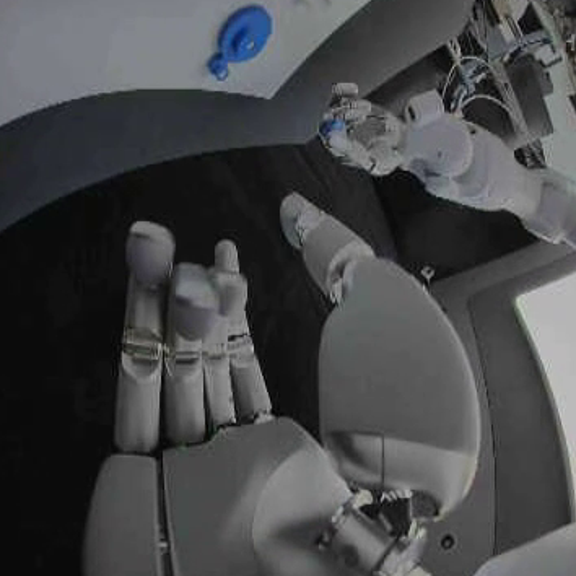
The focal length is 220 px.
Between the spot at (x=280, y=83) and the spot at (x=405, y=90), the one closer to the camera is the spot at (x=280, y=83).
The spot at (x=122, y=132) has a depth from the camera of 18.6 centimeters.
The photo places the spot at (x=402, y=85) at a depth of 128.1 centimeters.
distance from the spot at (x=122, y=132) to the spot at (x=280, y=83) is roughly 25.5 centimeters
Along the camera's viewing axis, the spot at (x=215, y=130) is 33.9 centimeters out.
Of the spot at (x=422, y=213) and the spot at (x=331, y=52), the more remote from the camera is the spot at (x=422, y=213).
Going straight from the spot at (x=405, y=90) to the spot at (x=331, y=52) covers 155.6 centimeters.
